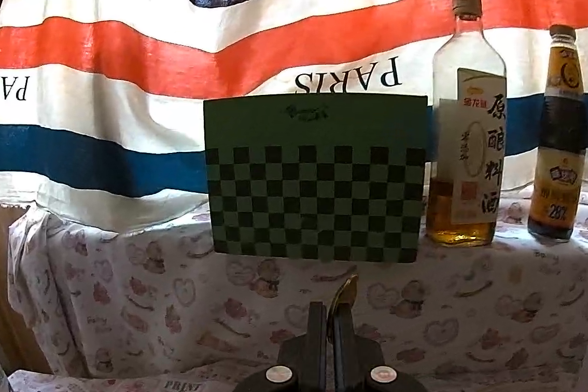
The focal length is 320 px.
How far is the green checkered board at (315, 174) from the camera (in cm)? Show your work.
Real size ~ 13.1 cm
Edge pixels: (313, 259), (317, 93)
Size in the image = sqrt((317 - 313)**2 + (259 - 93)**2) = 166 px
Distance from the camera = focal length * real size / size in the image = 320 * 13.1 / 166 = 25.3 cm
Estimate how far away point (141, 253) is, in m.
0.31
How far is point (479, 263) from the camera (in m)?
0.27
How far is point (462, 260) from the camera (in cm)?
26.8
